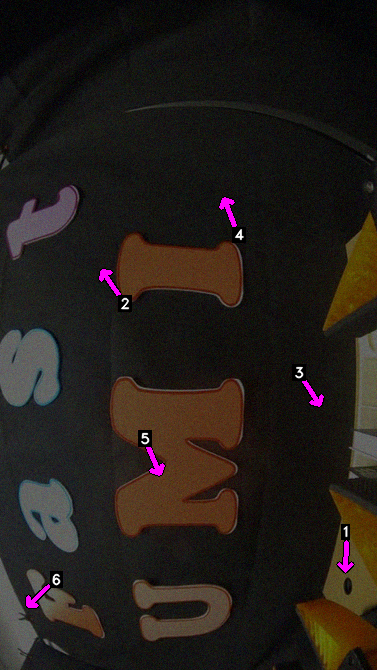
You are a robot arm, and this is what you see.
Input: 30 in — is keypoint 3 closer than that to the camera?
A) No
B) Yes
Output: B) Yes
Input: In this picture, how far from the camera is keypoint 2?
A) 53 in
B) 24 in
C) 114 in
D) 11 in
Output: B) 24 in
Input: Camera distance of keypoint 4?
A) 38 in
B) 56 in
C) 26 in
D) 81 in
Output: C) 26 in
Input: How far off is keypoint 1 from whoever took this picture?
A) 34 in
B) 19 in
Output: B) 19 in
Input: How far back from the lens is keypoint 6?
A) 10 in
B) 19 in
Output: B) 19 in
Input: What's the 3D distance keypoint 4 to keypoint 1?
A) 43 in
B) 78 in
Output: A) 43 in
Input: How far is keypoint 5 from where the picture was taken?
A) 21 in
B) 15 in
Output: A) 21 in
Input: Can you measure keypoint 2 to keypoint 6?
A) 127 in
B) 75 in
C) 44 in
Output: C) 44 in
